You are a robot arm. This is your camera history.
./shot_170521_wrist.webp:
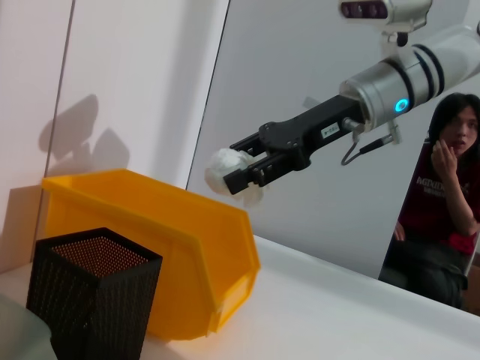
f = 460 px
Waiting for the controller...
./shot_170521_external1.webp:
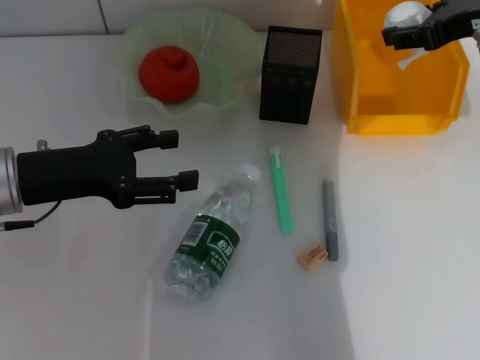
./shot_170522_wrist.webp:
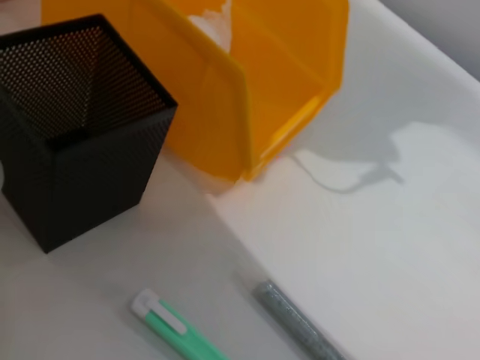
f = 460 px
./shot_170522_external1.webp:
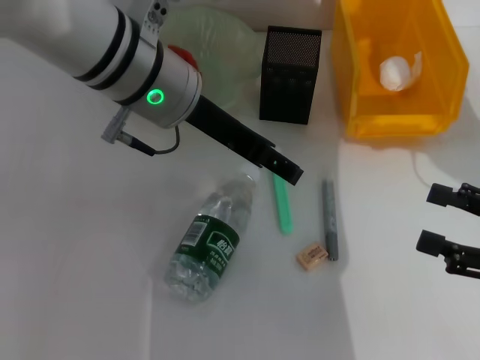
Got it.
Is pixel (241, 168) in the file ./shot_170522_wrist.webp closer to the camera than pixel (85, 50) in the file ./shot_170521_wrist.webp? yes
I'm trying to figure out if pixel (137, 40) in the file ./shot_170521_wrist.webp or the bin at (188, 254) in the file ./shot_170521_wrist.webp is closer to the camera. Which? the bin at (188, 254) in the file ./shot_170521_wrist.webp
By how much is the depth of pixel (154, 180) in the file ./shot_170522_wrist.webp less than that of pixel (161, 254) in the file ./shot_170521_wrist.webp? 9.8 cm
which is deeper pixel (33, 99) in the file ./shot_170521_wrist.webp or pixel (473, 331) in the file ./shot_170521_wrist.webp pixel (473, 331) in the file ./shot_170521_wrist.webp
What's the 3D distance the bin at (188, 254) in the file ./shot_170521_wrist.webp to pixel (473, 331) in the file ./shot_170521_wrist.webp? 49.0 cm
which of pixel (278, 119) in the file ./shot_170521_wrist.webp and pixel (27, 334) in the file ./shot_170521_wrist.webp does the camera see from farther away pixel (278, 119) in the file ./shot_170521_wrist.webp
